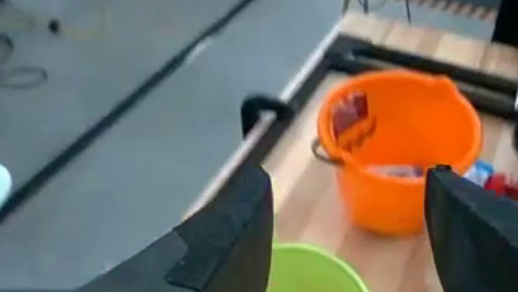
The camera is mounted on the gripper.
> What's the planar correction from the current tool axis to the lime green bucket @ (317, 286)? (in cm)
left 0.1 centimetres, then down 24.6 centimetres
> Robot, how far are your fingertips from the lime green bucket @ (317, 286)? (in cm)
35.6 centimetres
